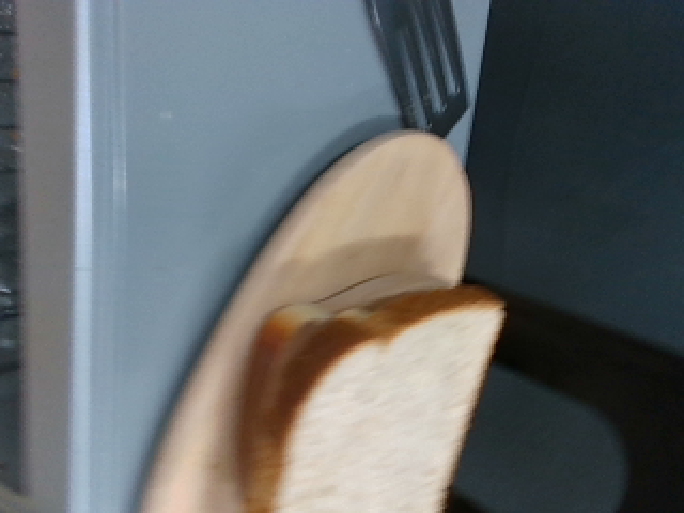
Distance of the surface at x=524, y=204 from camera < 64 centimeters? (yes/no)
Yes.
